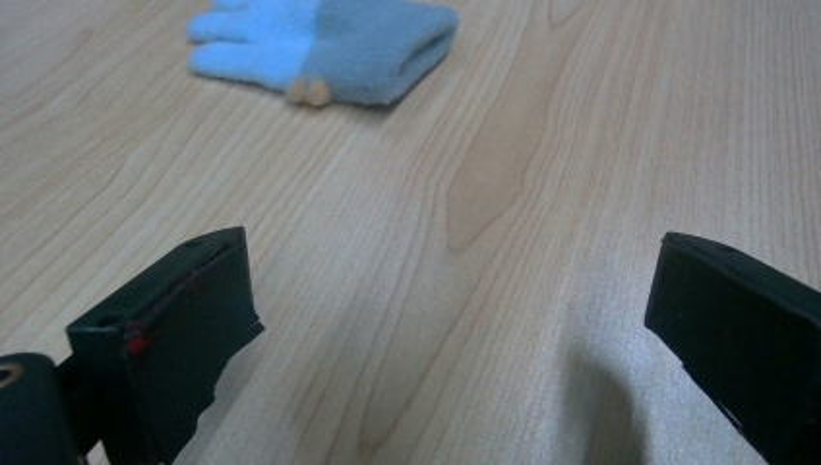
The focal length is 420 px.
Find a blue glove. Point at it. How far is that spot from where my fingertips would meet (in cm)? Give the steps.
Where the fingertips would meet: pixel (446, 260), depth ≈ 11.4 cm
Blue glove: pixel (343, 51), depth ≈ 16.3 cm
Ahead = object depth - fingertip depth = 16.3 - 11.4 = 4.9 cm
Right of the fingertips ≈ -3.6 cm
Down from the fingertips ≈ -7.8 cm
Straight-line distance = √(ahead² + right² + down²) = √(4.9² + (-3.6)² + (-7.8)²) = 9.9 cm
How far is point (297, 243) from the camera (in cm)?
13.3
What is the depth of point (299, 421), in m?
0.103
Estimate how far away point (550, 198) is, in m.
0.137
